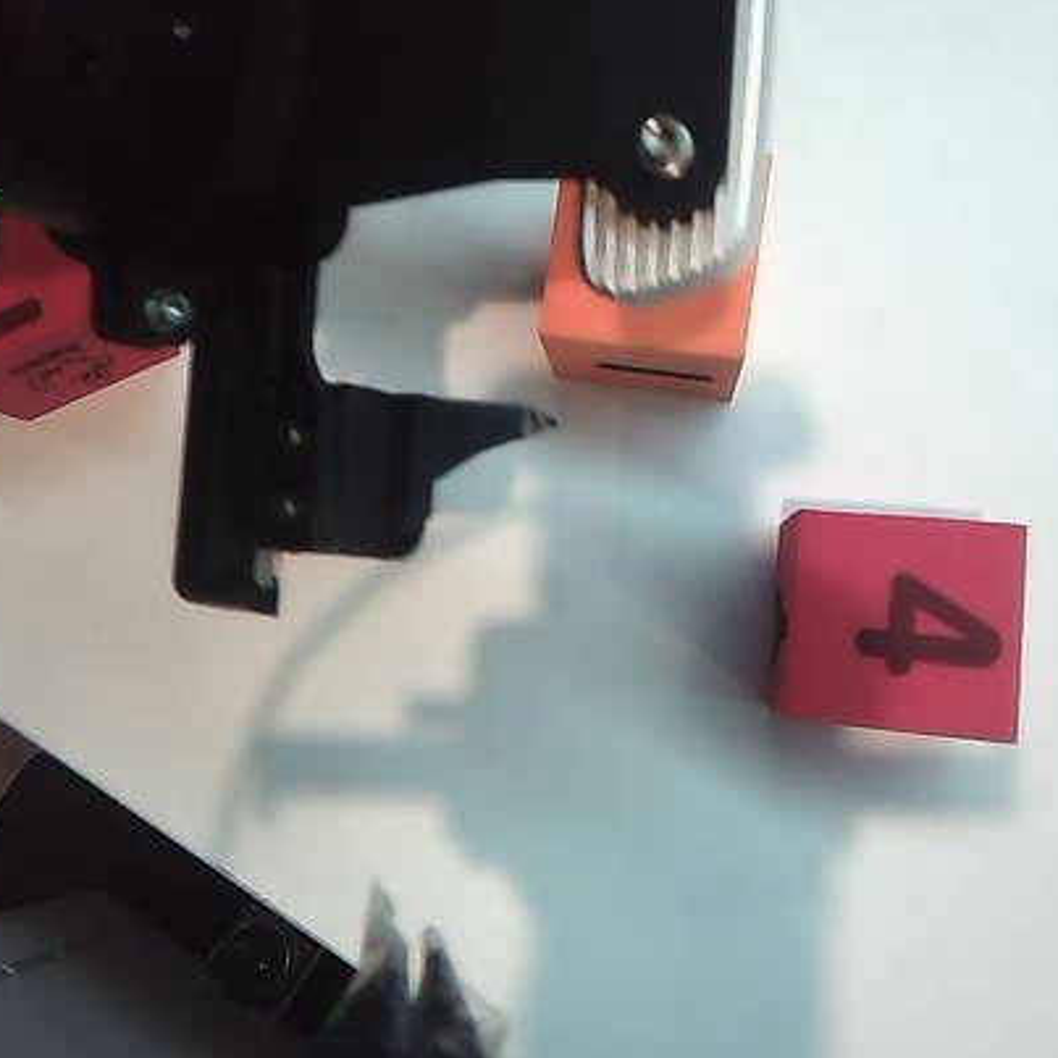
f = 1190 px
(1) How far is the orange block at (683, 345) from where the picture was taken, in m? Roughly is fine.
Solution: 0.28 meters.
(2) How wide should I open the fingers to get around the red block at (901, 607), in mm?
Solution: 52 millimeters.
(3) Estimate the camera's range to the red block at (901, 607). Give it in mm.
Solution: 273 millimeters.
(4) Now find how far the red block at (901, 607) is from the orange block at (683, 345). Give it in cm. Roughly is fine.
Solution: 8 centimeters.
